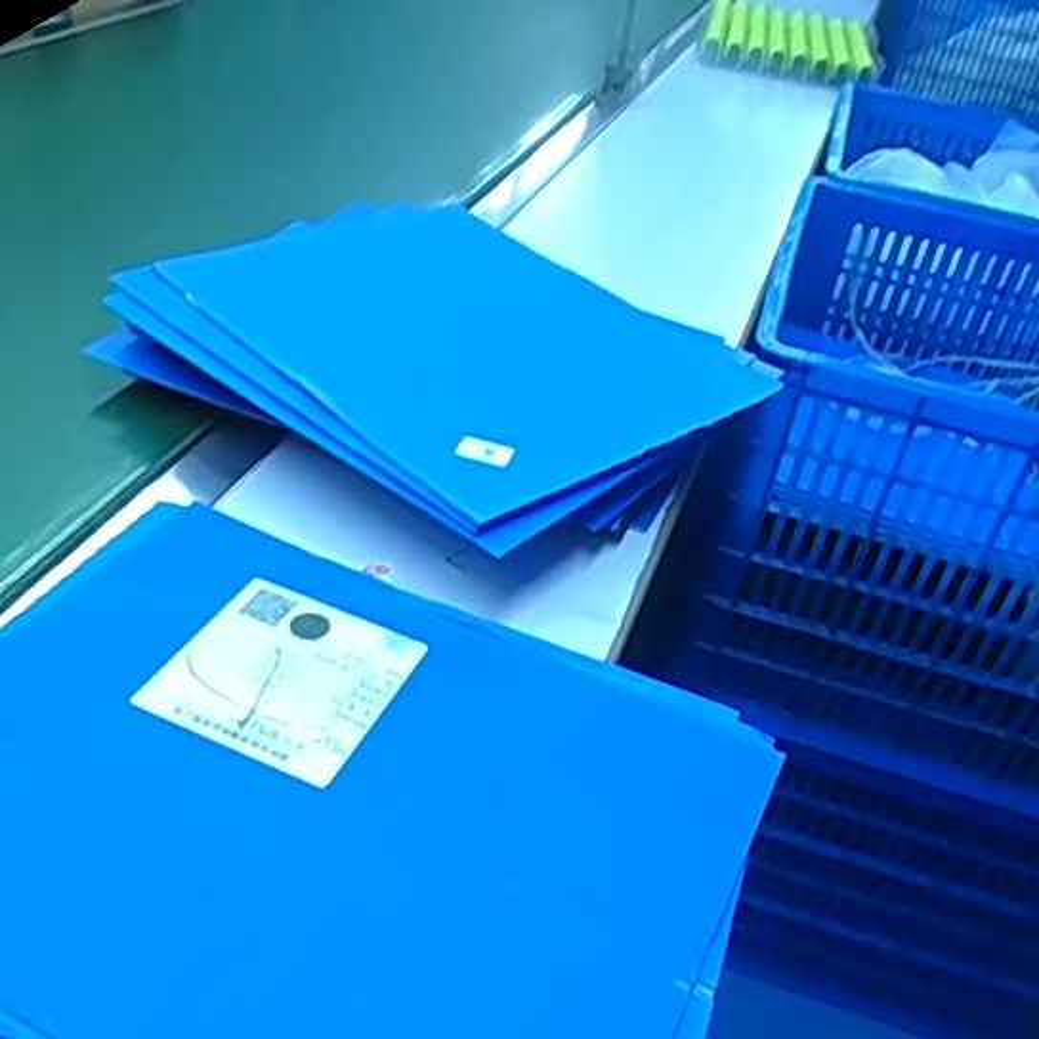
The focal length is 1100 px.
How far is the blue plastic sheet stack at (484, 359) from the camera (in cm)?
74.5
